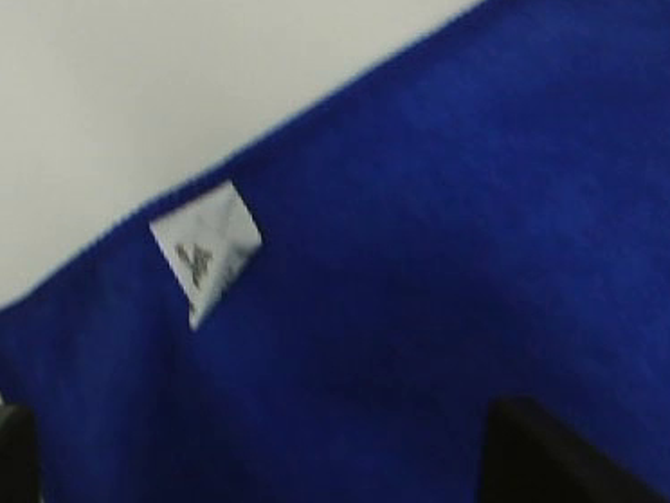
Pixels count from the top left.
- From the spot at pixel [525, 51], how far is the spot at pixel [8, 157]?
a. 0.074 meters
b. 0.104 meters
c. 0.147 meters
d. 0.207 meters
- c.
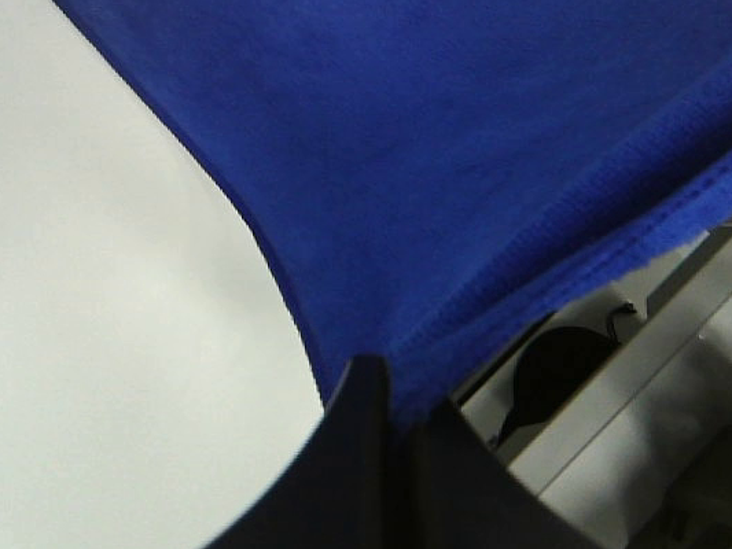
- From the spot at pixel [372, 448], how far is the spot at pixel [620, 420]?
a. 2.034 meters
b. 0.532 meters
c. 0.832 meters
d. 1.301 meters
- b.
